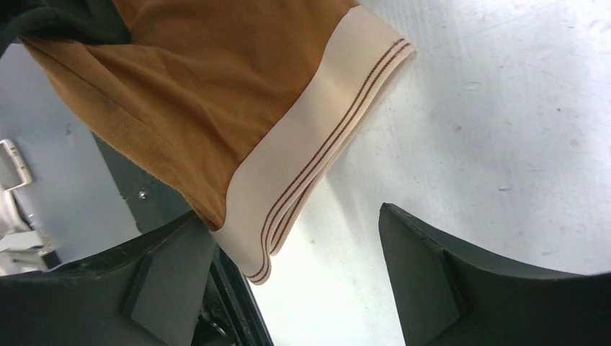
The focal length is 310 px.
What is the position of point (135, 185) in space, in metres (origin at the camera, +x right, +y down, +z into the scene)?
(-0.188, 0.014, 0.348)

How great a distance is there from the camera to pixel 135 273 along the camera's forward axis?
0.08 metres

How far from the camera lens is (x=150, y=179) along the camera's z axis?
1.072 feet

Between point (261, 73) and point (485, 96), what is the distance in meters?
0.11

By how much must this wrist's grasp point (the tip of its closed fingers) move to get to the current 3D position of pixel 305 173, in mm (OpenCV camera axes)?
(4, -18, 11)

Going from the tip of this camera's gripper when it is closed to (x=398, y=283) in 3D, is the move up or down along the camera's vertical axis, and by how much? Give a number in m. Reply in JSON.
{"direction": "down", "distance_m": 0.025}

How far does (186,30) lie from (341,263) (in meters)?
0.18

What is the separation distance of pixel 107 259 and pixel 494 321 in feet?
0.30

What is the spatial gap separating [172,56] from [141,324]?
12.0 centimetres

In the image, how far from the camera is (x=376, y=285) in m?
0.22

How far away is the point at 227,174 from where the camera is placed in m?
0.14

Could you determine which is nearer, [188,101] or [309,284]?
[188,101]

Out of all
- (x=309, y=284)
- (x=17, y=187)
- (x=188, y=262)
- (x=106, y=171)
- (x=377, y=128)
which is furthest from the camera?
(x=17, y=187)

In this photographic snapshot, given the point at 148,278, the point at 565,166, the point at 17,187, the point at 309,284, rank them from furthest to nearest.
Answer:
the point at 17,187
the point at 309,284
the point at 565,166
the point at 148,278

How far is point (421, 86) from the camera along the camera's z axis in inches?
6.25

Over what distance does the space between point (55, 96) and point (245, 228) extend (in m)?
0.38

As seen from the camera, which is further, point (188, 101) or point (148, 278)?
point (188, 101)

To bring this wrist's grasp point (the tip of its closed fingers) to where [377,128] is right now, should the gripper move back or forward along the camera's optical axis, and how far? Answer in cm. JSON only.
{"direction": "forward", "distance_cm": 3.0}

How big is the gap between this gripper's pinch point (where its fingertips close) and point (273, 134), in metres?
0.04

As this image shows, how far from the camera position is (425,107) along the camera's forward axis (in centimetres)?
16.1

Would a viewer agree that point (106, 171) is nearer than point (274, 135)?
No

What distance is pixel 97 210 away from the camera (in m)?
0.43

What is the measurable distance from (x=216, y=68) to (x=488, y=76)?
0.433 ft

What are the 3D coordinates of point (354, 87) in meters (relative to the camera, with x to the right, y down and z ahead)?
(0.026, -0.043, 0.159)

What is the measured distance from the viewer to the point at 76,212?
1.583ft

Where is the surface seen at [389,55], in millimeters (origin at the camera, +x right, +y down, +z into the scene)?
(42, -57, 150)

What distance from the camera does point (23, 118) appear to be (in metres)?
0.46
